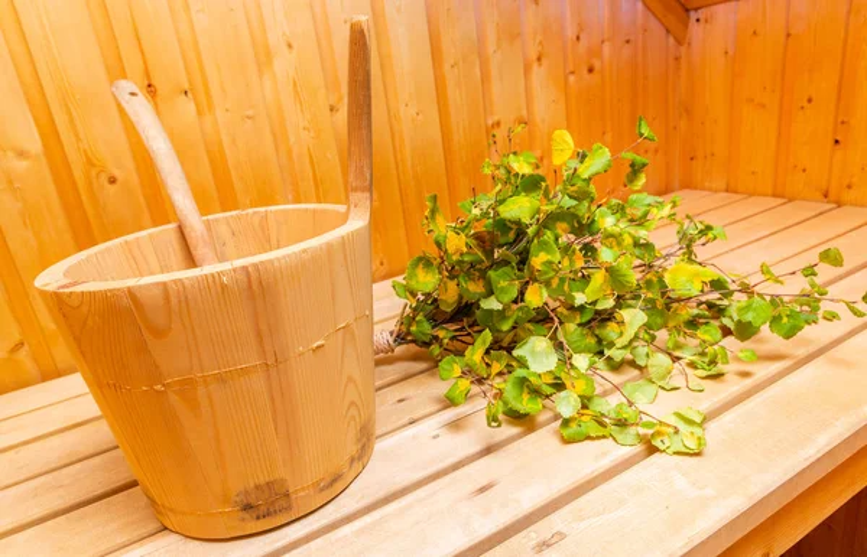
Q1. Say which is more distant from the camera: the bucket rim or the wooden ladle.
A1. wooden ladle

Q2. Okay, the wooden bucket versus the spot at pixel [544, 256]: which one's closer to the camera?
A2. wooden bucket

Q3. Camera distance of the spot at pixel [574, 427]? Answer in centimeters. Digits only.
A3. 58.5

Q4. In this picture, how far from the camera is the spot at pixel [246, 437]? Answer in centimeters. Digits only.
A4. 48.3

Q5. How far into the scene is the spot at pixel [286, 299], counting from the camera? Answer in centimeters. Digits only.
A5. 46.3

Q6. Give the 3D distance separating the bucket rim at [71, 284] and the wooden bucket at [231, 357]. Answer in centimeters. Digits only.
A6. 12.0

